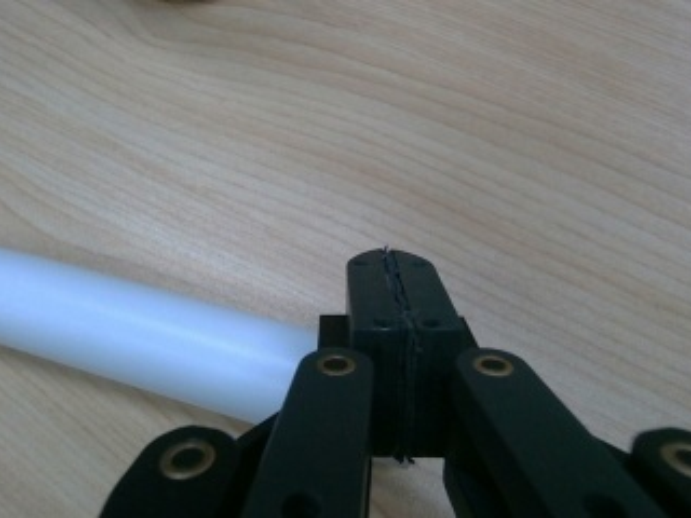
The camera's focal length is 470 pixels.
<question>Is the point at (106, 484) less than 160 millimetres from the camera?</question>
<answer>Yes</answer>
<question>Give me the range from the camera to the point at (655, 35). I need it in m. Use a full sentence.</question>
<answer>The estimated depth of the point at (655, 35) from the camera is 0.175 metres.</answer>
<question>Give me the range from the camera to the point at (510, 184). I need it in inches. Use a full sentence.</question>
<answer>The estimated depth of the point at (510, 184) from the camera is 5.9 inches.</answer>
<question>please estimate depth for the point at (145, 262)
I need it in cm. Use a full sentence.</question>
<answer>The range from the camera to the point at (145, 262) is 14.1 centimetres.</answer>
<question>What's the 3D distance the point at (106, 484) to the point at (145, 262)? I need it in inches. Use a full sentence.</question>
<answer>A string stretched from the point at (106, 484) to the point at (145, 262) would measure 2.4 inches.</answer>
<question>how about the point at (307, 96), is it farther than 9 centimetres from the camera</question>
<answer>Yes</answer>
